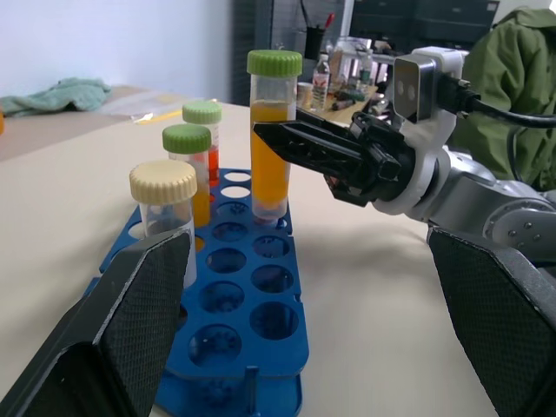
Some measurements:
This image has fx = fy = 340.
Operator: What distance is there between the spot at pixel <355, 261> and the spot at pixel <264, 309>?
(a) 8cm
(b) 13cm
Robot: b
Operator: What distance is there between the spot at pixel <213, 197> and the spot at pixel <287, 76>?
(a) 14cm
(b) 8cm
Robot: a
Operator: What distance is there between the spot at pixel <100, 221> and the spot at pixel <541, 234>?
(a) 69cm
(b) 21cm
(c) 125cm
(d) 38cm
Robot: d
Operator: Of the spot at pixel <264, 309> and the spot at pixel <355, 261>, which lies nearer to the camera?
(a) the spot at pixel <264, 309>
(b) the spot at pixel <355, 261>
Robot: a
